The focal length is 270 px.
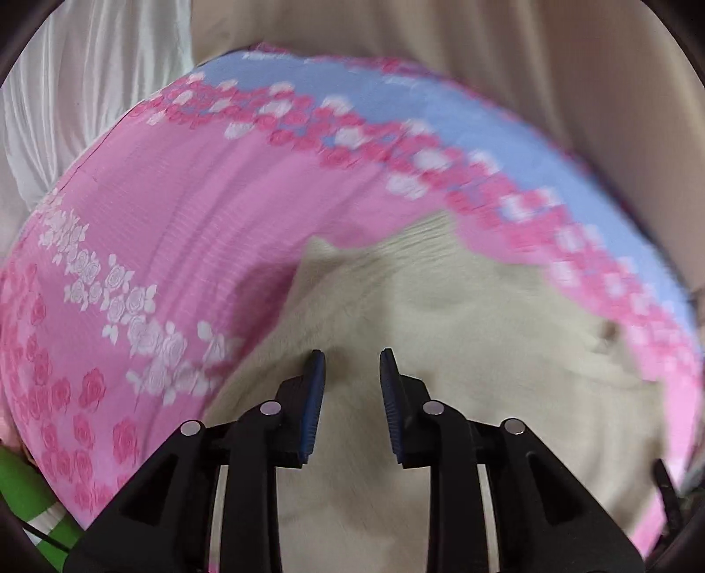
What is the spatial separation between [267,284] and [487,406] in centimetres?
16.4

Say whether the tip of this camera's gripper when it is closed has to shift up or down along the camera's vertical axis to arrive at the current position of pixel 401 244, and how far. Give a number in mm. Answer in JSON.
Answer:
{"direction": "up", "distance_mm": 61}

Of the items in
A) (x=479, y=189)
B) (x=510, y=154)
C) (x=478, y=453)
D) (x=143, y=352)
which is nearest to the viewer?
(x=478, y=453)

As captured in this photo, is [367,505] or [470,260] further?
[470,260]

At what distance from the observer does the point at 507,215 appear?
0.792 feet

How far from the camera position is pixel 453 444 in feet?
0.200

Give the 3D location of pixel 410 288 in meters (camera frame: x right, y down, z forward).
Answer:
(0.034, 0.000, 0.158)

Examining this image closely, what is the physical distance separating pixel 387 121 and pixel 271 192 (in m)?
0.172

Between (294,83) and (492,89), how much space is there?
354 millimetres

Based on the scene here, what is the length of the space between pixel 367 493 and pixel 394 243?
5.62 inches

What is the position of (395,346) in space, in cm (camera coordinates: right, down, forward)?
(2.4, 3.2, 14.5)

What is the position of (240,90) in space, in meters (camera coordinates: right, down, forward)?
(-0.157, -0.278, 0.283)

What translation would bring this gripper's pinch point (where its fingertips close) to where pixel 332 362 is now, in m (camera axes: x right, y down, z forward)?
(-0.010, 0.003, 0.005)

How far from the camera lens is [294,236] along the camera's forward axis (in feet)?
0.645

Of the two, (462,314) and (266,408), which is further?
(462,314)

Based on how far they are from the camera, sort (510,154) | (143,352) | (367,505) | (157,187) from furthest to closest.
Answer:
(510,154), (157,187), (143,352), (367,505)

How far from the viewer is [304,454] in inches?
2.54

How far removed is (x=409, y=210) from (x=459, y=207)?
5.4 centimetres

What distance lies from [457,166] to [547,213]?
0.128 m

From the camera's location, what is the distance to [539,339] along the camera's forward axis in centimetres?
17.3

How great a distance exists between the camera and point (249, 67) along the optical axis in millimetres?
315

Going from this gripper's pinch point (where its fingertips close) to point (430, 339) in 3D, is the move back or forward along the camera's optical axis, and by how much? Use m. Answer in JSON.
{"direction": "forward", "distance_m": 0.022}

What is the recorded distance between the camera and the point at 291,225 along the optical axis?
0.200 meters

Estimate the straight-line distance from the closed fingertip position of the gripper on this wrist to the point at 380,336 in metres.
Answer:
0.023

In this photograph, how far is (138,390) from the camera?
136 mm

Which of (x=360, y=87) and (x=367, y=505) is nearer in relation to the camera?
(x=367, y=505)

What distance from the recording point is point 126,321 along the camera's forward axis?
6.05 inches
